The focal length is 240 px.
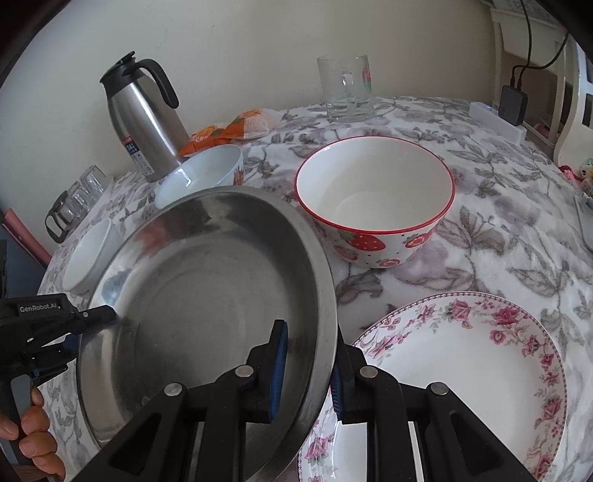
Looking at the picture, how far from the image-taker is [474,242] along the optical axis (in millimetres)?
160

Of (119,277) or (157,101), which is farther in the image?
(157,101)

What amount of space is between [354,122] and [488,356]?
354 millimetres

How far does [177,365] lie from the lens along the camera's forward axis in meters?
0.141

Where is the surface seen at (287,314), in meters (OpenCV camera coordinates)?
(-0.006, 0.045, 0.140)

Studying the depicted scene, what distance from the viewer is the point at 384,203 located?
0.678ft

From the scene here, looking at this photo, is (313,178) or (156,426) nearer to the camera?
(156,426)

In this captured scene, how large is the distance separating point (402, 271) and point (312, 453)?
0.140 meters

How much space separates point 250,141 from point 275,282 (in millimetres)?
292

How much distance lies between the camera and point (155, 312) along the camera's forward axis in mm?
173

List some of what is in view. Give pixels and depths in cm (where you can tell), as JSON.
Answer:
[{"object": "glass mug", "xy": [349, 87]}, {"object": "steel thermos jug", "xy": [146, 118], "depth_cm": 32.4}, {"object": "orange packet", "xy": [230, 129], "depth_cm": 35.8}, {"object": "strawberry bowl", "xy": [375, 202], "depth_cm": 21.1}, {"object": "floral plate", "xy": [452, 378], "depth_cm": 10.4}, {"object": "round steel plate", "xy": [207, 301], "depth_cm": 16.5}]

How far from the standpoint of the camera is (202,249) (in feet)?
0.633

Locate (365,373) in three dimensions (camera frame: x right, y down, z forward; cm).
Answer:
(2.4, 4.7, 7.1)

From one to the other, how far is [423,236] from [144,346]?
228 millimetres

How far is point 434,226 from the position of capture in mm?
122

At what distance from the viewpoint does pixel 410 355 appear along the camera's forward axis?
121mm

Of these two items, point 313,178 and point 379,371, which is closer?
point 379,371

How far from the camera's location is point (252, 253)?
172mm
